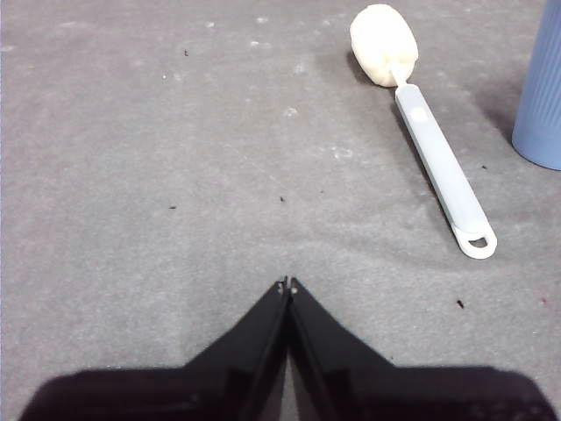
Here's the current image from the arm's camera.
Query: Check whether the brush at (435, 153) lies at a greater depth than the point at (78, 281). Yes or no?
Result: yes
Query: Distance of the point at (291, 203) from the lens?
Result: Somewhere near 26.1 cm.
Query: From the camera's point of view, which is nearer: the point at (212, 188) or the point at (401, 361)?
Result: The point at (401, 361), by the look of it.
